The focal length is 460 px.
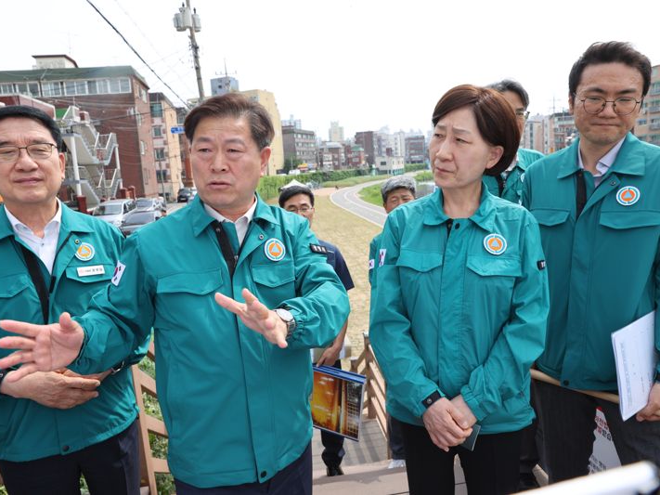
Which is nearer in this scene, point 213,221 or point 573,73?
point 213,221

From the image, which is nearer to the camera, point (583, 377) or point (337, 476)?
point (583, 377)

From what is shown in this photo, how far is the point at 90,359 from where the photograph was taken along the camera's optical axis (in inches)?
62.2

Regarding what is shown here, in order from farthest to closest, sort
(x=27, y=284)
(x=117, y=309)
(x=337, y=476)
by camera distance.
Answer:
(x=337, y=476)
(x=27, y=284)
(x=117, y=309)

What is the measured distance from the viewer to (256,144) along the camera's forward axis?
1796 millimetres

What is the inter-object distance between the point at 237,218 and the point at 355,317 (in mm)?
8536

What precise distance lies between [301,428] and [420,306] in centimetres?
66

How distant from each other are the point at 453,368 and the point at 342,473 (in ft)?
6.65

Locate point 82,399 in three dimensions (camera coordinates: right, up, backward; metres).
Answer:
(-1.01, -0.62, -1.89)

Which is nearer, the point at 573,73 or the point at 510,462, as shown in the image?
the point at 510,462

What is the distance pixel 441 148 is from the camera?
75.1 inches

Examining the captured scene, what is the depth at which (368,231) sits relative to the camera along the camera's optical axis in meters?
22.7

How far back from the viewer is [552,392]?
2.26 metres

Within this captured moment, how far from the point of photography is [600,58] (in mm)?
2069

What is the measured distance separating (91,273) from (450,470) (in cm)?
176

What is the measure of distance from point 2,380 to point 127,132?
4634 cm

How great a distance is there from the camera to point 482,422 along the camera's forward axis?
1759 mm

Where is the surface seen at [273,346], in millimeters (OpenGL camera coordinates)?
(-205, -360, -1668)

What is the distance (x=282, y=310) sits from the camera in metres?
1.54

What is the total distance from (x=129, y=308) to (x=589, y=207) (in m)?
1.97

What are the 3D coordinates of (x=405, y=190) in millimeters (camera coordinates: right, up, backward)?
(592, 445, -3616)

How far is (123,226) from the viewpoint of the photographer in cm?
1873

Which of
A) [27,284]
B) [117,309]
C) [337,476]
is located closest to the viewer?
[117,309]
